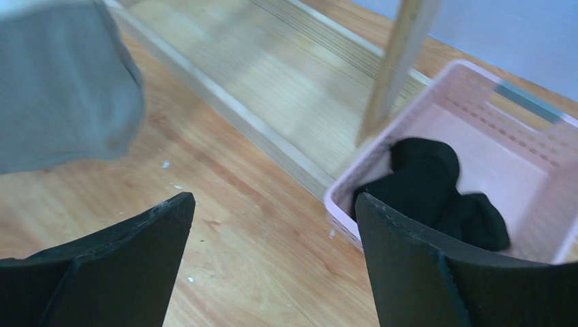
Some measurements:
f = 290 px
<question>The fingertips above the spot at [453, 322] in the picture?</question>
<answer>Yes.</answer>
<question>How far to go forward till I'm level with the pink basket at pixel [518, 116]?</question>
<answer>Around 21.7 centimeters to go.</answer>
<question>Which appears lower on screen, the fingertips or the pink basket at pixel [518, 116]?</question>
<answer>The fingertips are lower in the picture.</answer>
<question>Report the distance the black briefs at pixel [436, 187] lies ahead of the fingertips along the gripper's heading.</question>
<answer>11.1 centimeters forward.</answer>
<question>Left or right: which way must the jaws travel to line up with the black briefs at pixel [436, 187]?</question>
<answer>Pretty sure it's right.</answer>
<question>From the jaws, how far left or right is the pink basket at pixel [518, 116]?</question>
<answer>Looks like 31.6 centimeters to the right.</answer>
